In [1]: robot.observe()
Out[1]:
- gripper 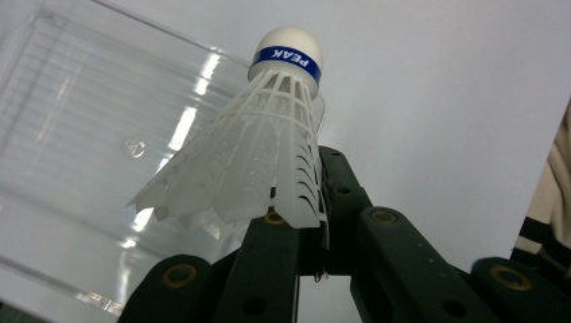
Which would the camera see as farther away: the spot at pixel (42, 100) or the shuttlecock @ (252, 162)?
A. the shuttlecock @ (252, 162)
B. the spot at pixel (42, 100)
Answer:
B
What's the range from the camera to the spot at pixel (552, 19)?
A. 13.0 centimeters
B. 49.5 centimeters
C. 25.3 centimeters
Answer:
C
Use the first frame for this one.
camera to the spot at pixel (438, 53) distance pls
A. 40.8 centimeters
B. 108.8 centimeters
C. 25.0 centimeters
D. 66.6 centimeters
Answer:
C
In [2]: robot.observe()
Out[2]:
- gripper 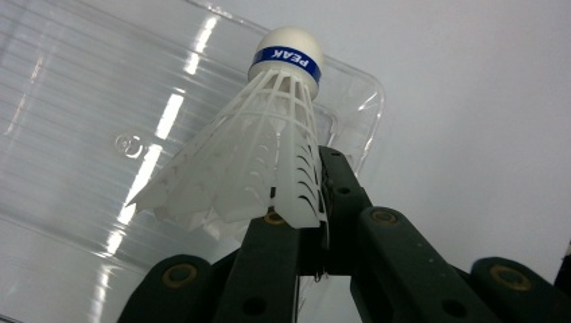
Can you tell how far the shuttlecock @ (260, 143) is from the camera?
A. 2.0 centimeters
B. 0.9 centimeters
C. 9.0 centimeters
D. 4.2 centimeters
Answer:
C
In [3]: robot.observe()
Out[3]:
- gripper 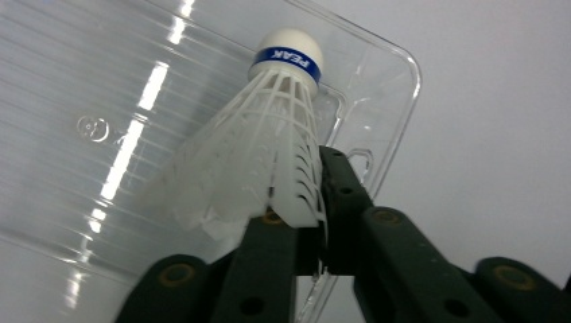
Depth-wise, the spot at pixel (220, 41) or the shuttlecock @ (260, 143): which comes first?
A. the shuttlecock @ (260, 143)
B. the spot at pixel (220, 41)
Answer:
A
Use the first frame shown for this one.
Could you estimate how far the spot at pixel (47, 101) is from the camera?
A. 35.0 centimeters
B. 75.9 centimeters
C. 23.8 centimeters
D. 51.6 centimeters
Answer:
C
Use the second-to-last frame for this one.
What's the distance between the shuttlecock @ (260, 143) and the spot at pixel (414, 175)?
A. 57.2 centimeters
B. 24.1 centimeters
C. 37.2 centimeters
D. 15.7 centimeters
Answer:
D
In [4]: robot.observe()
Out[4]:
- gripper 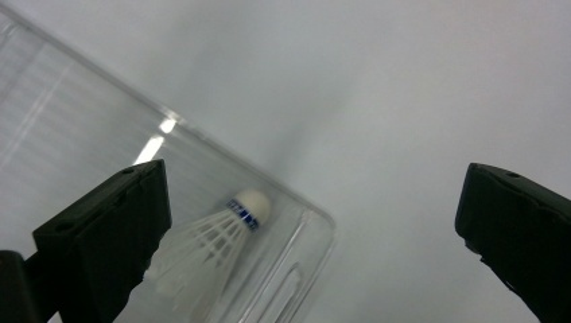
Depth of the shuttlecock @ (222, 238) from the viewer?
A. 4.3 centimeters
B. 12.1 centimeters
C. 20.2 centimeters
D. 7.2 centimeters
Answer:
C
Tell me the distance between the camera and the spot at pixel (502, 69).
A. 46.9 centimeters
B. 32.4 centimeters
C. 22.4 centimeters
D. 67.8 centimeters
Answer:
C
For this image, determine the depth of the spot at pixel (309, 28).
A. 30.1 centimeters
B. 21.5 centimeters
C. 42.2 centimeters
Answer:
B
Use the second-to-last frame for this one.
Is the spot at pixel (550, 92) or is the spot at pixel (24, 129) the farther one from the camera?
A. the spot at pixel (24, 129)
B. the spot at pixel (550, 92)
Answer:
B
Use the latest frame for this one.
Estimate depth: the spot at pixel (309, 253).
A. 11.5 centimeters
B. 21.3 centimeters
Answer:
B
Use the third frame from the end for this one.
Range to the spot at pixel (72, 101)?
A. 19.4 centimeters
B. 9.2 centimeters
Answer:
A
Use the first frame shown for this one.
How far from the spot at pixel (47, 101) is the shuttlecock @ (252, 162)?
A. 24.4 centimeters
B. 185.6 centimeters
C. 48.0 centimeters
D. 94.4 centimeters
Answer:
A
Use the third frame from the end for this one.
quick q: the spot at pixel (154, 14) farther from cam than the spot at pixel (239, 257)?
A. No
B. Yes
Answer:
B
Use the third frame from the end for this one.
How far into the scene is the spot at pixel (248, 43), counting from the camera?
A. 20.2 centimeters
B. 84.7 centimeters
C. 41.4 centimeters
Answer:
A
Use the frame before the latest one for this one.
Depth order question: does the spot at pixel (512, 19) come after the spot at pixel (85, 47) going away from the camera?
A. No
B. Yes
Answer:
B
